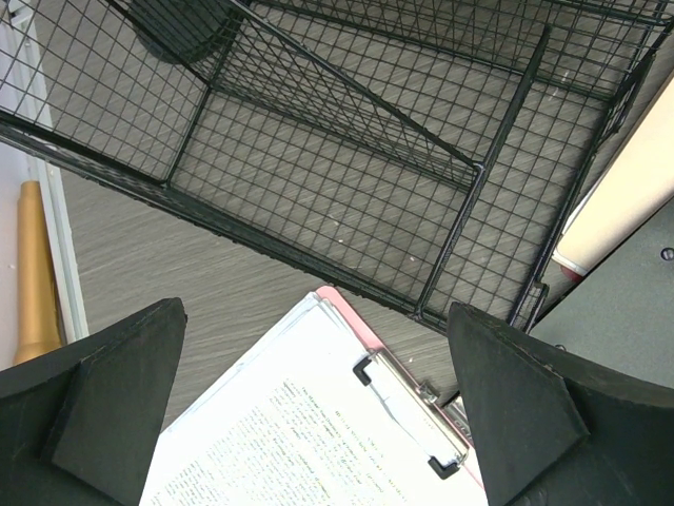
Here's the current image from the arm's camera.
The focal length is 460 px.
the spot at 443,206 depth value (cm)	33.6
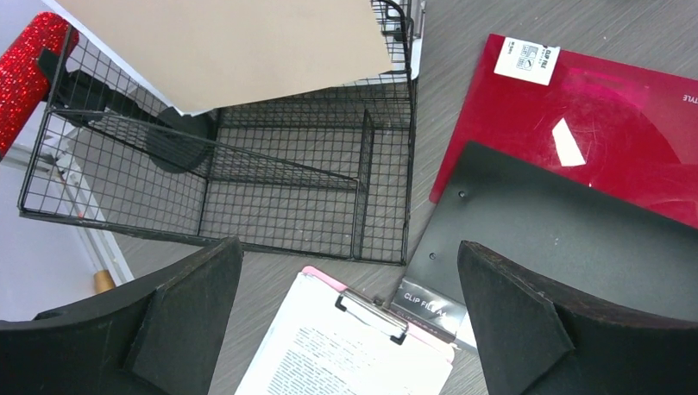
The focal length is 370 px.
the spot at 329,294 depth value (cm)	48.4
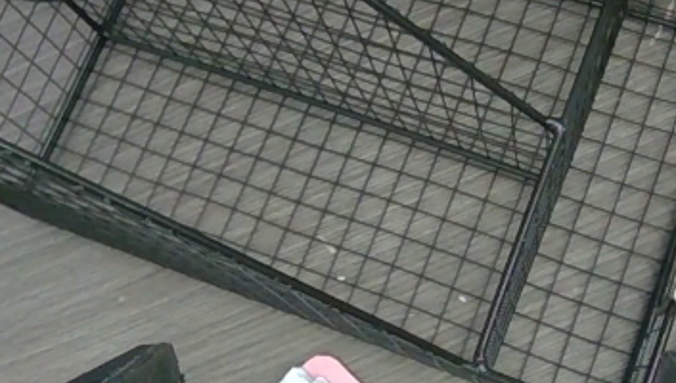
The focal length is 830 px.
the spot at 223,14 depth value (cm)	43.5
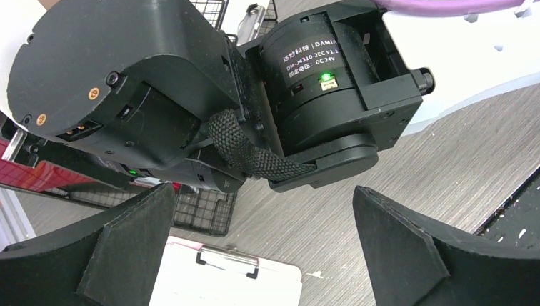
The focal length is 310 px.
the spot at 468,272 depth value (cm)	6.4
